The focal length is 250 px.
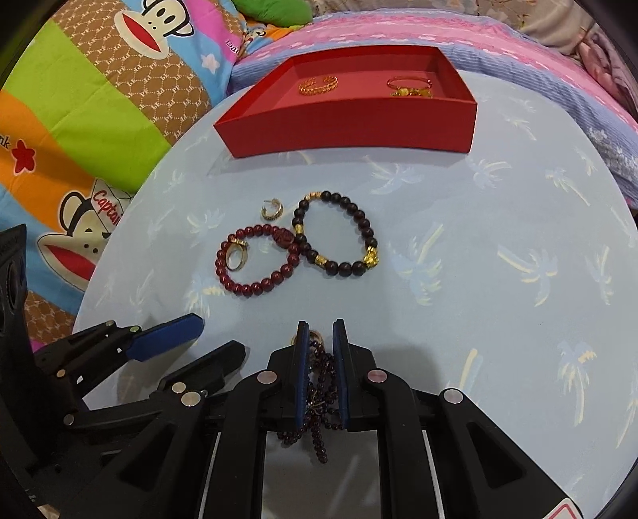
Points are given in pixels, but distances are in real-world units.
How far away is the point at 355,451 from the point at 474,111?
0.23 metres

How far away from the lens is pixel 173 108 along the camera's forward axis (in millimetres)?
320

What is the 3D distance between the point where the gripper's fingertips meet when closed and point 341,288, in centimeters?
3.1

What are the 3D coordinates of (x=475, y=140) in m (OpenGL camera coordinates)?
(0.143, 0.117, -0.172)

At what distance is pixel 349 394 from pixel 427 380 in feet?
0.19

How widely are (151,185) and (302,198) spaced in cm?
26.6

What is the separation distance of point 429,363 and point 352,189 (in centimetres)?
12.9

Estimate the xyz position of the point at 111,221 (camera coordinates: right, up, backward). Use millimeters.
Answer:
(-353, 80, -300)

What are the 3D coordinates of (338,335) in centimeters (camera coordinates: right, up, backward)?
(0.8, -2.9, -10.4)

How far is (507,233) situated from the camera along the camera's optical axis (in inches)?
5.04

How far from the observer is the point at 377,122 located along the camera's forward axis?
0.549 ft

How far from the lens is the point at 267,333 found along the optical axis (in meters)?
0.14

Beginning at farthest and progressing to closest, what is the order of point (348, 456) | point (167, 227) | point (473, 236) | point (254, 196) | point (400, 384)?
point (167, 227) > point (254, 196) > point (473, 236) > point (348, 456) > point (400, 384)

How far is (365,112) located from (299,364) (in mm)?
178

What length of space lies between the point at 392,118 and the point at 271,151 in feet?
0.40

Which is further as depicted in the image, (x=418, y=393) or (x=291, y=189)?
(x=291, y=189)

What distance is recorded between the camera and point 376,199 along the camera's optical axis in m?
0.17

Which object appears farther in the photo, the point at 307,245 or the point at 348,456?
the point at 307,245

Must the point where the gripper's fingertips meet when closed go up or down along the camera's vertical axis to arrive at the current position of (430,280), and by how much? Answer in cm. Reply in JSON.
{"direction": "up", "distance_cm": 3.0}

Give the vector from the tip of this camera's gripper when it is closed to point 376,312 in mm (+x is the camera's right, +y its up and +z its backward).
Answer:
(30, 13, -2)

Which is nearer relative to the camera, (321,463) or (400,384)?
(400,384)

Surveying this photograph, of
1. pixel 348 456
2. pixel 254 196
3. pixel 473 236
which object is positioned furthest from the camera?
pixel 254 196

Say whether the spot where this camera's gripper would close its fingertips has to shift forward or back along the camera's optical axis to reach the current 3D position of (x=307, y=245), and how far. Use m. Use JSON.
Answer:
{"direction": "forward", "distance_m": 0.027}

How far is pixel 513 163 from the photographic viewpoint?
15.0 cm

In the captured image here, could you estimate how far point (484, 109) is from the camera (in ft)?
0.63

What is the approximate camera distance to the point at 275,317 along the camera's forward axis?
0.15m

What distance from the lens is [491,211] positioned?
0.454 ft
